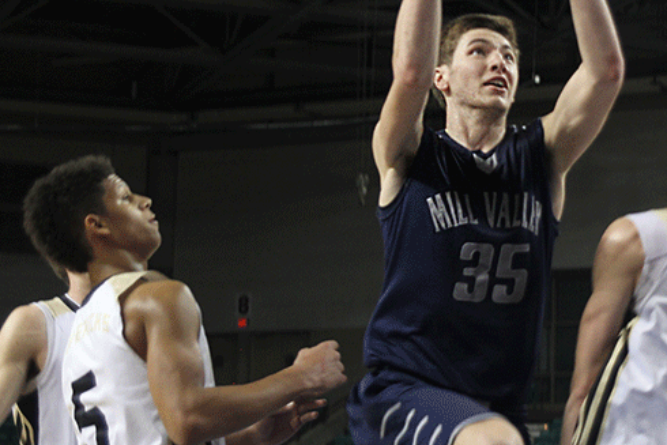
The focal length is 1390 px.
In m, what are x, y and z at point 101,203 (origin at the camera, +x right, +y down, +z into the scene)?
(-0.77, -0.06, 4.68)

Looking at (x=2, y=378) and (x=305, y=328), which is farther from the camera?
(x=305, y=328)

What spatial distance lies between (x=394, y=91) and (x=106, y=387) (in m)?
1.26

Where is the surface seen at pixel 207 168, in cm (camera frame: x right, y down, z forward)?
(-255, -111, 2845)

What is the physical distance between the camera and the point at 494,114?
4509 millimetres

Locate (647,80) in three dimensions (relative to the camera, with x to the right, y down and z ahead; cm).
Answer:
(571, -258, 2502)

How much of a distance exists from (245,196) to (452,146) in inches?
939

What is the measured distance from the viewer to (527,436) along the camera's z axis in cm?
426

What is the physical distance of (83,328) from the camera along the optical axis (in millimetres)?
4417

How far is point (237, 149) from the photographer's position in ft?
92.9

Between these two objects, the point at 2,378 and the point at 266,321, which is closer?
the point at 2,378

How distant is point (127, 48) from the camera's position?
2441 centimetres

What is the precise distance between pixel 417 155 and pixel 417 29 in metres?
0.47

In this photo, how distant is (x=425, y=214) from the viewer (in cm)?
436

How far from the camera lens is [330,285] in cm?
2727

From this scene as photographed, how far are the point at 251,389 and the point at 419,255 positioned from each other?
2.19ft

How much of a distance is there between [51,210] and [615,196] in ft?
70.5

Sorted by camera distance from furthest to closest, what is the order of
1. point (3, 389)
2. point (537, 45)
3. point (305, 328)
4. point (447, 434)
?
1. point (305, 328)
2. point (537, 45)
3. point (3, 389)
4. point (447, 434)

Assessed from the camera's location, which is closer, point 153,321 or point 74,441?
point 153,321

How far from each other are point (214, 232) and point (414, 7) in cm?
2430

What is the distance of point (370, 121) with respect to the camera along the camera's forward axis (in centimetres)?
2546

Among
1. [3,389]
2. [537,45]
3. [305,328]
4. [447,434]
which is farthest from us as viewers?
[305,328]

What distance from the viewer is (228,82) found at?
92.7ft
